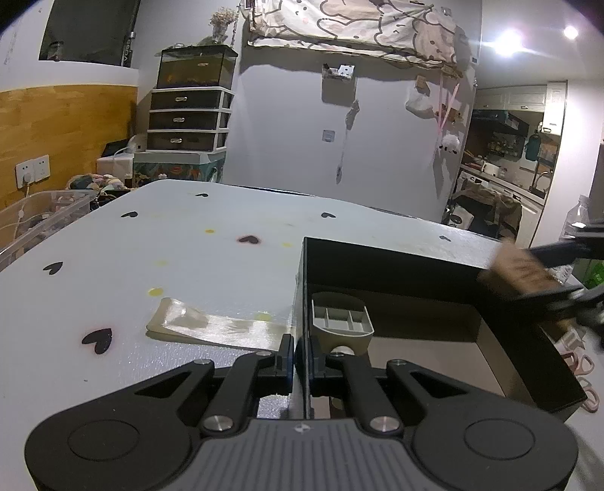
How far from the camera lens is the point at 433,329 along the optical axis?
25.7 cm

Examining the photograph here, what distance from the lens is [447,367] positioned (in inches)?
8.46

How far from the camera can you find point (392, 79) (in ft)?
3.278

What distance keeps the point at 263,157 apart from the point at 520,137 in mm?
2939

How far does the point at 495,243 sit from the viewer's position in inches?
23.34

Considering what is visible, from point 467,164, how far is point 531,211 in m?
1.328

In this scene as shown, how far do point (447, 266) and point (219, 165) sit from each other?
3.909 ft

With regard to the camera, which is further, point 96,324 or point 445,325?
point 445,325

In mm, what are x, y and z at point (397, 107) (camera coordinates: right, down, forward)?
(440, -768, 1068)

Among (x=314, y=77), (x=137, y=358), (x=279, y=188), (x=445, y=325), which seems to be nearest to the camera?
(x=137, y=358)

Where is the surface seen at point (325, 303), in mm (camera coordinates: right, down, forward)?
(21, 23, 239)

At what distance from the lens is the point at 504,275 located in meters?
0.131

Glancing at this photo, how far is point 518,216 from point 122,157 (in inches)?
75.17

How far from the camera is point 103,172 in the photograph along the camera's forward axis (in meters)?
0.949

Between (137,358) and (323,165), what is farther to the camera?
(323,165)

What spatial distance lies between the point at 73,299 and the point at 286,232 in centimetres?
30.4

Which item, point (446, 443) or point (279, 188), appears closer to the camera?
point (446, 443)

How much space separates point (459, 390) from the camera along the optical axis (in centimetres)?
6.3

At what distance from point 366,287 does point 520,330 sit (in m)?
0.154

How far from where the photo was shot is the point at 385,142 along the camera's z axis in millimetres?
1160

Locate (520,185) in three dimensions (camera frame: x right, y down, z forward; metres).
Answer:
(2.337, -0.964, 2.226)

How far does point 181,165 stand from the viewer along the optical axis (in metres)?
0.976

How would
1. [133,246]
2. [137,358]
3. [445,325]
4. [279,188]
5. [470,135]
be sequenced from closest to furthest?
1. [137,358]
2. [445,325]
3. [133,246]
4. [279,188]
5. [470,135]
